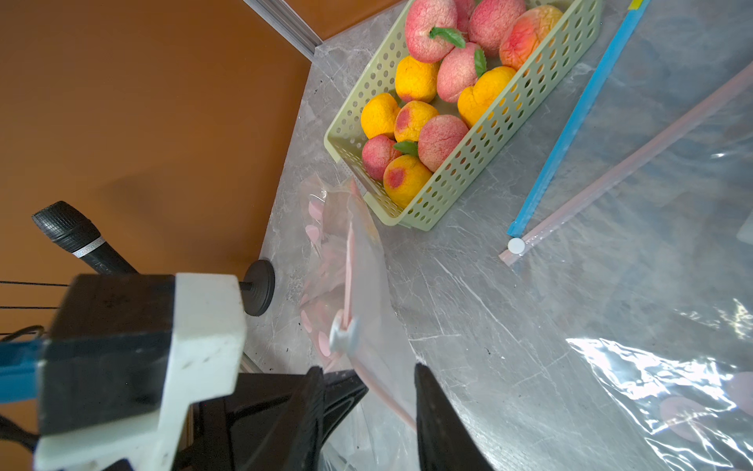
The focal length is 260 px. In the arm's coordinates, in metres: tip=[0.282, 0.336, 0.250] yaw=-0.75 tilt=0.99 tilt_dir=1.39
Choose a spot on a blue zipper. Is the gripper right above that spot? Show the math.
Blue zipper: pixel (571, 134)
Spot straight below the gripper: (518, 345)
Offset right in the picture ~ 0.080 m
Offset up in the picture ~ 0.192 m
Picture right, in the arm's axes = (cos(yaw), sin(yaw)) = (cos(-0.75), sin(-0.75)) = (0.732, -0.682)
Picture up, in the arm's axes = (-sin(yaw), cos(yaw)) = (0.682, 0.732)
Move = offset right * picture right + offset up * picture up = 0.080 * (0.732, -0.682) + 0.192 * (0.682, 0.732) = (0.190, 0.086) m
Target = tip + move = (0.282, 0.336) + (0.190, 0.086) = (0.472, 0.422) m
Distance to move = sqrt(0.190**2 + 0.086**2) = 0.209 m
Lined up (within 0.02 m)? 0.209 >= 0.02, so no
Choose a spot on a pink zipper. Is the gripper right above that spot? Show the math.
Pink zipper: pixel (635, 159)
Spot straight below the gripper: (518, 345)
Offset right in the picture ~ 0.119 m
Offset up in the picture ~ 0.151 m
Picture right, in the arm's axes = (cos(yaw), sin(yaw)) = (cos(-0.75), sin(-0.75)) = (0.732, -0.682)
Picture up, in the arm's axes = (-sin(yaw), cos(yaw)) = (0.682, 0.732)
Move = offset right * picture right + offset up * picture up = 0.119 * (0.732, -0.682) + 0.151 * (0.682, 0.732) = (0.190, 0.029) m
Target = tip + move = (0.282, 0.336) + (0.190, 0.029) = (0.472, 0.365) m
Distance to move = sqrt(0.190**2 + 0.029**2) = 0.192 m
Lined up (within 0.02 m)? 0.192 >= 0.02, so no
